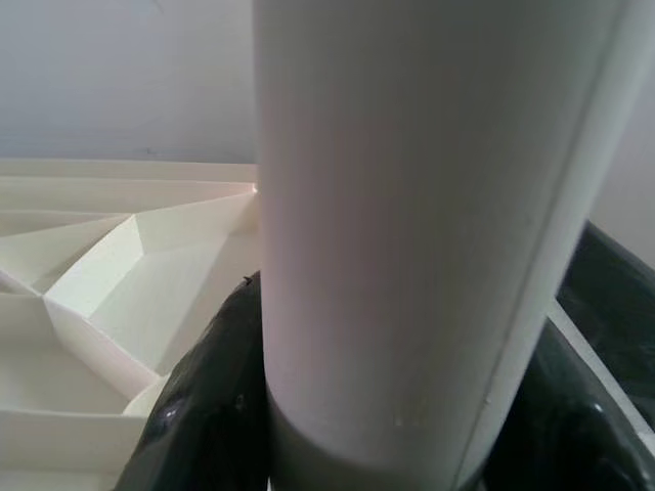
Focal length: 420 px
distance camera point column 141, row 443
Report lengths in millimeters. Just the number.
57
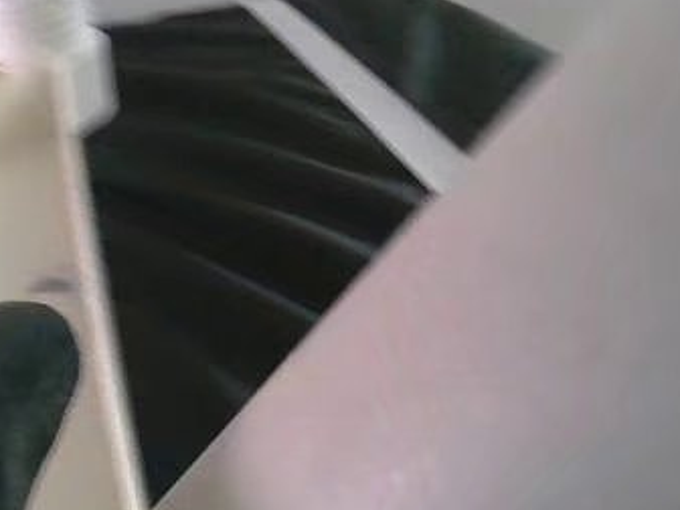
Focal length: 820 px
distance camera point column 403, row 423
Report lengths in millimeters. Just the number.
64
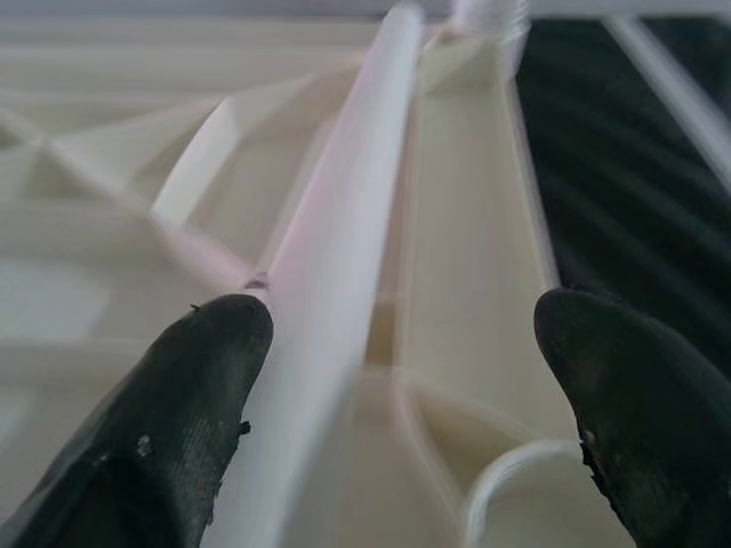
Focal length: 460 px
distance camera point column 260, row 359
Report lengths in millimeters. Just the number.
89
